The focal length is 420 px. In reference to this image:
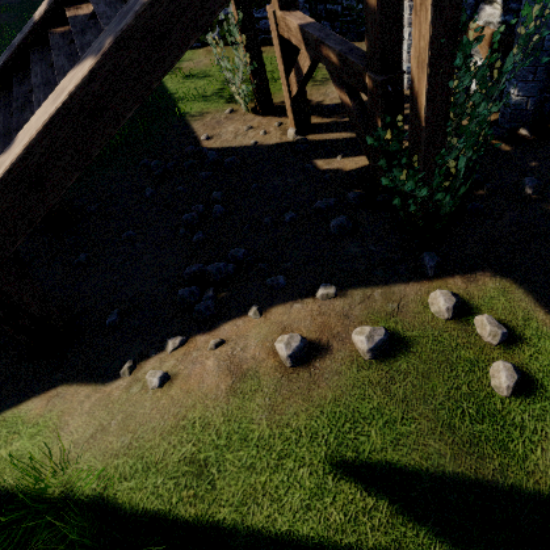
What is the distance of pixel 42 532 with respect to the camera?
351 centimetres

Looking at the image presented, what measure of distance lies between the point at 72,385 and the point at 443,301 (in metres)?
3.96

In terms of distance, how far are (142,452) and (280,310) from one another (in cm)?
176

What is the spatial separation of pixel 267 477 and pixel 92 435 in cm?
164

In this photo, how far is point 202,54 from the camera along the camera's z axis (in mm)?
12416

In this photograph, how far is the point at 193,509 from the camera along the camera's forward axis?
11.6ft

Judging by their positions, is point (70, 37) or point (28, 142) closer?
point (28, 142)

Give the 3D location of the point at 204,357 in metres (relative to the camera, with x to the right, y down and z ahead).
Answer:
(-0.66, 0.79, 4.39)

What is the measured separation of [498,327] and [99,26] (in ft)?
18.2

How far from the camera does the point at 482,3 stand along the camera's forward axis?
649cm

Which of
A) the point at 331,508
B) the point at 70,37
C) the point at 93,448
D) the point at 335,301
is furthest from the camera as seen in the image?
the point at 70,37

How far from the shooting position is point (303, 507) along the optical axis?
11.1 ft

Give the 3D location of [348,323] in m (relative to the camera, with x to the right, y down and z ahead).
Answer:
(0.78, 0.48, 4.35)

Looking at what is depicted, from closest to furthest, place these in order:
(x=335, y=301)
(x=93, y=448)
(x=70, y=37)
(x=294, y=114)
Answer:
1. (x=93, y=448)
2. (x=335, y=301)
3. (x=70, y=37)
4. (x=294, y=114)

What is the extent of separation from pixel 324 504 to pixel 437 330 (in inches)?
76.4

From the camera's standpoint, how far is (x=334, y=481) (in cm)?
345

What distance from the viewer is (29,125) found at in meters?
4.03

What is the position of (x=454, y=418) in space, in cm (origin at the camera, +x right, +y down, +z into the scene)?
(161, 125, 371)

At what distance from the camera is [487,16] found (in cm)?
644

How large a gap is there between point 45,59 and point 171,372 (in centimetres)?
434

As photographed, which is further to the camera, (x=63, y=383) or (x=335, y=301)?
(x=63, y=383)

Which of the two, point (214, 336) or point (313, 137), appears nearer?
point (214, 336)

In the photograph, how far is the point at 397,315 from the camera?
438 centimetres
